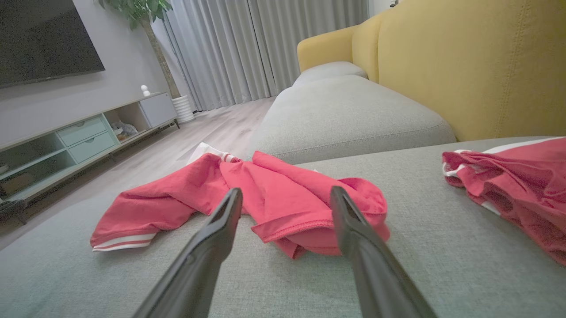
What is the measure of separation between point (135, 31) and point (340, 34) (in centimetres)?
255.7

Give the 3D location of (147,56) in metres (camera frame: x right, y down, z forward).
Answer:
(-1.830, -1.620, 2.862)

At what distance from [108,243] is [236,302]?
0.622 ft

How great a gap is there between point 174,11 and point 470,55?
401.7cm

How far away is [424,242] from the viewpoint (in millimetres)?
189

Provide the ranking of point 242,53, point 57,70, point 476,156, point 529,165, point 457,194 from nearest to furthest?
point 529,165
point 476,156
point 457,194
point 57,70
point 242,53

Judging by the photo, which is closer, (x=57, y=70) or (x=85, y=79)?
(x=57, y=70)

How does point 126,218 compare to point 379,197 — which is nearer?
point 379,197

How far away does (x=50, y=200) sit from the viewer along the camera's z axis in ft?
5.420

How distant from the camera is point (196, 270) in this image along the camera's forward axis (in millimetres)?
67

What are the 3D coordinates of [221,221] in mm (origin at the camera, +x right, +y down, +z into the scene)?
(-24, 18, 86)

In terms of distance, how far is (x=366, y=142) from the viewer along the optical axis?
0.535m

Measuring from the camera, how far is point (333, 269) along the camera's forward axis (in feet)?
0.608

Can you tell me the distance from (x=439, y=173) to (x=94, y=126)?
2.484 meters

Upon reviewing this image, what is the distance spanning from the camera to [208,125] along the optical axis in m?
2.691

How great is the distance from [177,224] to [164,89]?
11.519ft

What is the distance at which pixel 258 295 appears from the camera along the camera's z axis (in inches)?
7.06

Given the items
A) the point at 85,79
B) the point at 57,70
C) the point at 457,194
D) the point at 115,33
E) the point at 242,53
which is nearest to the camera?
the point at 457,194

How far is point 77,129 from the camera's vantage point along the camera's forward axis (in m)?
1.732

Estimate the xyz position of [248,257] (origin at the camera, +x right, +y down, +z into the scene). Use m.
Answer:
(-0.034, 0.080, 0.215)

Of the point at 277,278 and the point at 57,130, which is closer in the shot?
the point at 277,278

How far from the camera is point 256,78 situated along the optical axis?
3.473m

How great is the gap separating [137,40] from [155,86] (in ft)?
1.888
